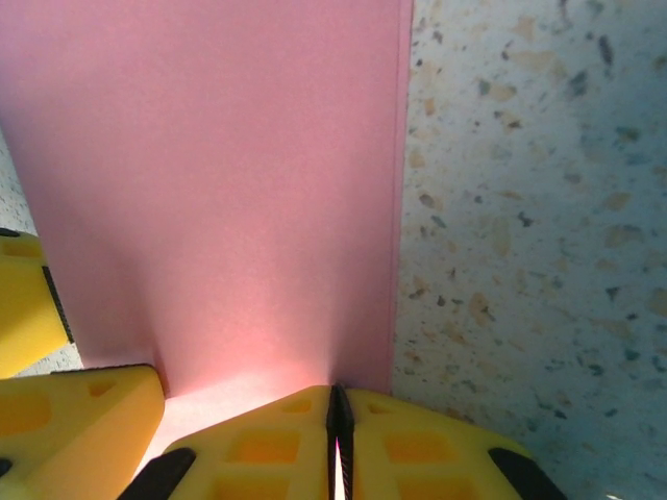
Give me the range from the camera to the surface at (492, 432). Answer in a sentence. I'd estimate 6.8 cm.
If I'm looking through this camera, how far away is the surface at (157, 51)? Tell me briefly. Somewhere near 7.2 cm.
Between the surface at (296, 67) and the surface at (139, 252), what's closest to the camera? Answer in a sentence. The surface at (296, 67) is nearer the lens.
